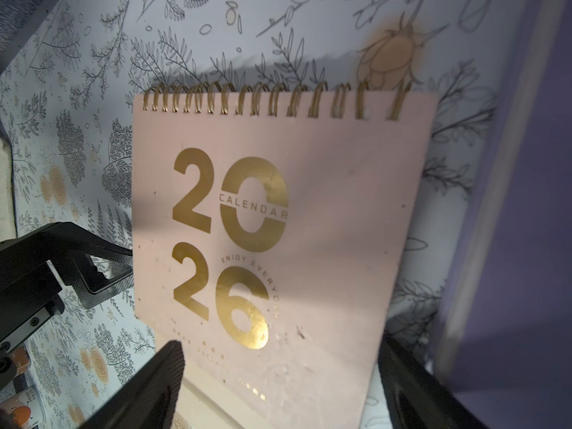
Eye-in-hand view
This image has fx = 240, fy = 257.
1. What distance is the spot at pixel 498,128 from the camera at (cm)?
around 7.1 cm
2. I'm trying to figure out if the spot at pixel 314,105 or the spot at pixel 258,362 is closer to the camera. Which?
the spot at pixel 314,105
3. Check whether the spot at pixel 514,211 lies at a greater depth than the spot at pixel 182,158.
no
